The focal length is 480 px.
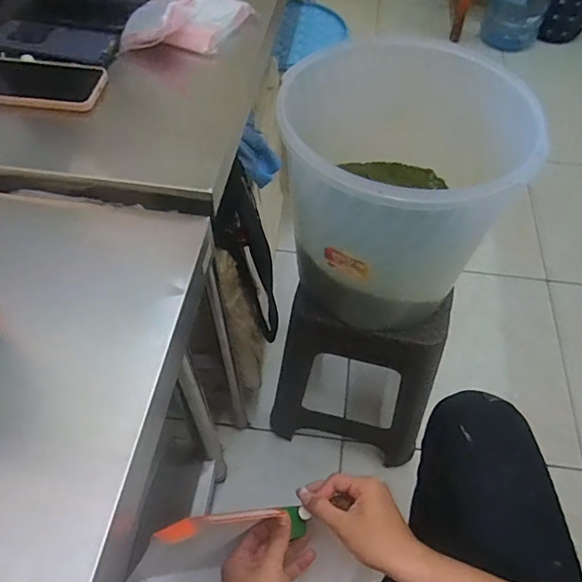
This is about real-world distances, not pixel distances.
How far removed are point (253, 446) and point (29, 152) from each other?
2.585 feet

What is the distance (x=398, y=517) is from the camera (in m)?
0.480

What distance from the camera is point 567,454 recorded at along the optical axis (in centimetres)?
120.1

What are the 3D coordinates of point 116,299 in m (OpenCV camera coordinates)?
(-0.182, 0.010, 0.515)

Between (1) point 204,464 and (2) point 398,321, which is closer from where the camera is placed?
(2) point 398,321

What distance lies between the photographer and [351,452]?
1.190 meters

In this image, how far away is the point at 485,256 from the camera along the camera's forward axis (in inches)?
60.63

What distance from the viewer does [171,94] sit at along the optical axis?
2.411 ft

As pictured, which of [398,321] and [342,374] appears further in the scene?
[342,374]

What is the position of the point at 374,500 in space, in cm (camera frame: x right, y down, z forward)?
(8.8, 21.9, 49.0)

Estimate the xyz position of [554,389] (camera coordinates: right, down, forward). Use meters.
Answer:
(0.734, 0.273, 1.299)

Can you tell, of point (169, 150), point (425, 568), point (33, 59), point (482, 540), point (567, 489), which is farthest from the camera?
point (567, 489)

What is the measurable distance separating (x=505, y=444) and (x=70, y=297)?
1.722ft

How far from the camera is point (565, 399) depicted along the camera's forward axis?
4.205 feet

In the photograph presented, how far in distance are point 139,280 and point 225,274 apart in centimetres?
28.5

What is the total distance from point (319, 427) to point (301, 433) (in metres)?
0.055

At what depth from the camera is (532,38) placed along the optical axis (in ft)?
7.905

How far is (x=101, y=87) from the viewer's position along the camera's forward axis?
0.630 meters

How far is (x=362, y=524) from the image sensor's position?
1.555ft

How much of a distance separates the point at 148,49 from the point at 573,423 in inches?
50.78

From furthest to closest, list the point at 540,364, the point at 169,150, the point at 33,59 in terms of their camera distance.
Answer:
1. the point at 540,364
2. the point at 169,150
3. the point at 33,59

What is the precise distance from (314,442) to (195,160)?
0.749 metres
